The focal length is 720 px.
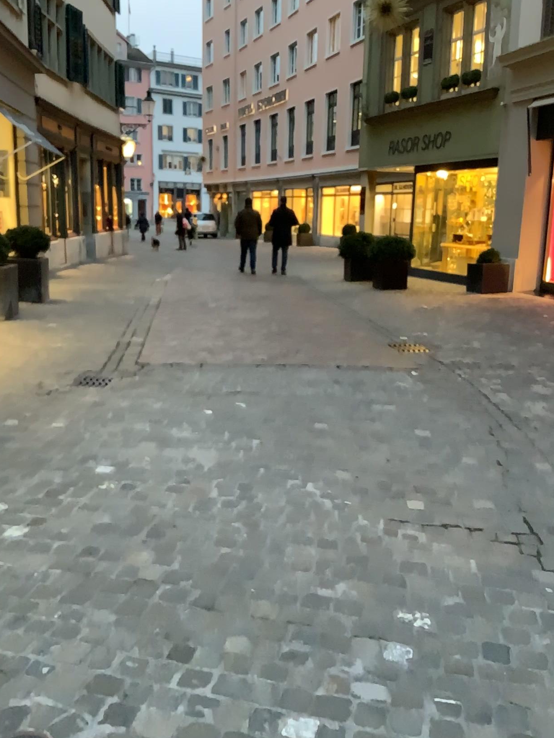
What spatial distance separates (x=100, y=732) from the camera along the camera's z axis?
1821mm

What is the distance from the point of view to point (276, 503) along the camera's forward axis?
328 centimetres

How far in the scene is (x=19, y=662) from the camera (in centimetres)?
209

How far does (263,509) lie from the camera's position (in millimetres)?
3201

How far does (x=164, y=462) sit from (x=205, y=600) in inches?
53.7

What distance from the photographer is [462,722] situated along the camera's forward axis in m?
1.92

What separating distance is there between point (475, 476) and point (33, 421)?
2.62m

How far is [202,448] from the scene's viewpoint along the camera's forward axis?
13.0 feet

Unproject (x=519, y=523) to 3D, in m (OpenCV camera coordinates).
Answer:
(1.07, 0.68, 3.19)

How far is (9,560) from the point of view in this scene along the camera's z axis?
8.90 ft

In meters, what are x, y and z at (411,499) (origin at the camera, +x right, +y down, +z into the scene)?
(0.63, 0.61, 3.39)

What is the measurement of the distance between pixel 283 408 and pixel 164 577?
228 centimetres

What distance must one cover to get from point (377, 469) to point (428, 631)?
58.4 inches

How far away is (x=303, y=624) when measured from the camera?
2.33 meters

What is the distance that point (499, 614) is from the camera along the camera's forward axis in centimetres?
244

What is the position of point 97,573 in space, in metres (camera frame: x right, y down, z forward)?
(-0.64, 0.73, 2.60)
